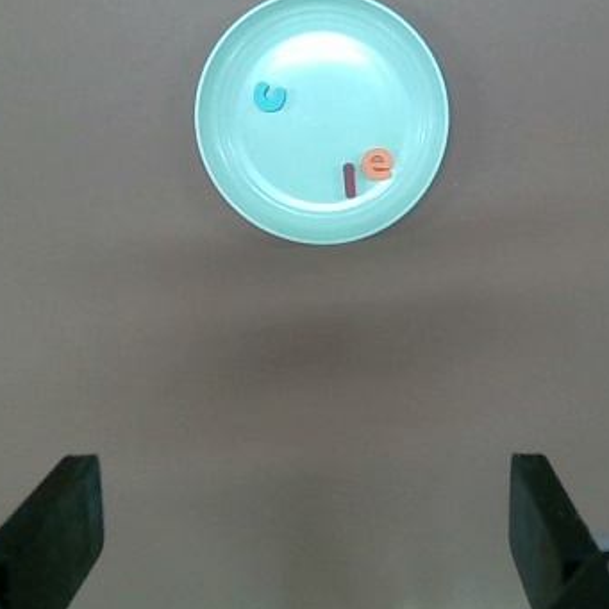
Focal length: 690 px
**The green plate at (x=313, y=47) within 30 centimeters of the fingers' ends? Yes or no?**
No.

